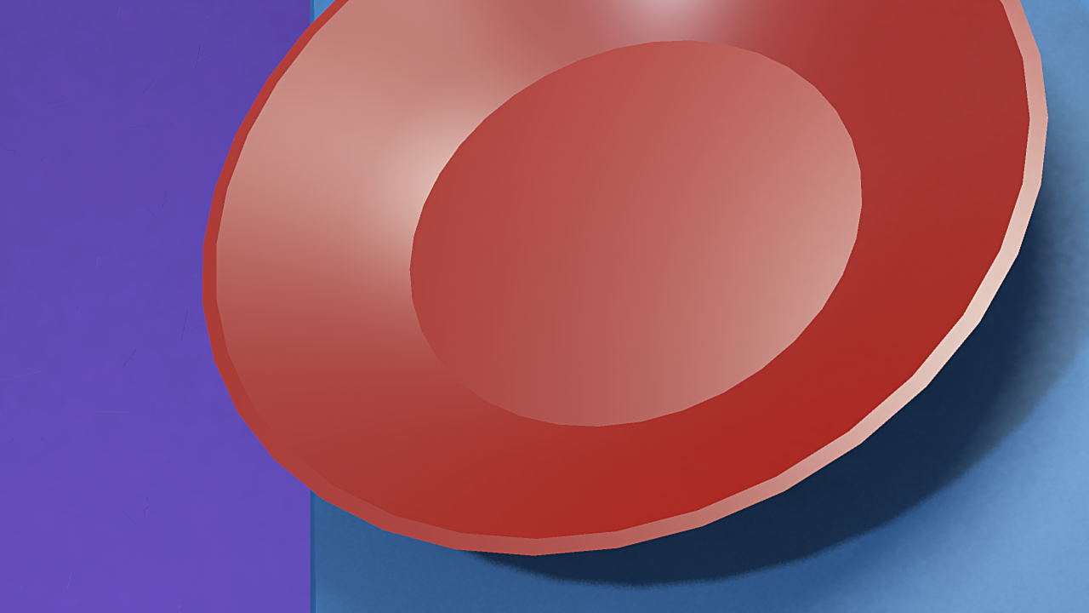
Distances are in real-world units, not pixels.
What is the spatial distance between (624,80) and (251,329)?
0.307 feet

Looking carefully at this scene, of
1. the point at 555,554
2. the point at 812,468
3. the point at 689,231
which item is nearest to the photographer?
the point at 812,468

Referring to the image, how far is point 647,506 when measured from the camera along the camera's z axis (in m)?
0.30

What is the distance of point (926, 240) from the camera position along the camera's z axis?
31.7 centimetres

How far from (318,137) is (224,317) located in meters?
0.05

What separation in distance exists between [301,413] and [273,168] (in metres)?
0.06

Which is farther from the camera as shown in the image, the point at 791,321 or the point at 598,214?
the point at 598,214

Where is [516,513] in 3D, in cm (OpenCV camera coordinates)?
(-0.5, 3.5, 30.4)

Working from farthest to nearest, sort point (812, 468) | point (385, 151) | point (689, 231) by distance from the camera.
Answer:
point (385, 151) → point (689, 231) → point (812, 468)

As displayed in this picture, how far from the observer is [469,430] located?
1.090ft

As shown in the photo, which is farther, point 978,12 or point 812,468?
point 978,12

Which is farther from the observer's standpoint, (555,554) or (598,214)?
(598,214)

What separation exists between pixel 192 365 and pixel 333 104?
3.655 feet

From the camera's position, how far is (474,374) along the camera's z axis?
13.53 inches

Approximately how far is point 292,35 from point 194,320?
0.31 meters

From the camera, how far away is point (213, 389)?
1.44 metres

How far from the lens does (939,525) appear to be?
0.986 ft

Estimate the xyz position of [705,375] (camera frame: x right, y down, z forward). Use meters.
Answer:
(0.029, 0.013, 0.327)

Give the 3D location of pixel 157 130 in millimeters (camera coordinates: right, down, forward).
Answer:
(-351, -159, 1629)

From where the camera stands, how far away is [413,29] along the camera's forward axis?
1.255ft

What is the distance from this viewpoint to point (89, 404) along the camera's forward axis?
1.47 metres

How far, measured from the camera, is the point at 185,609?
1331 millimetres

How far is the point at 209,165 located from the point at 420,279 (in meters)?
1.26
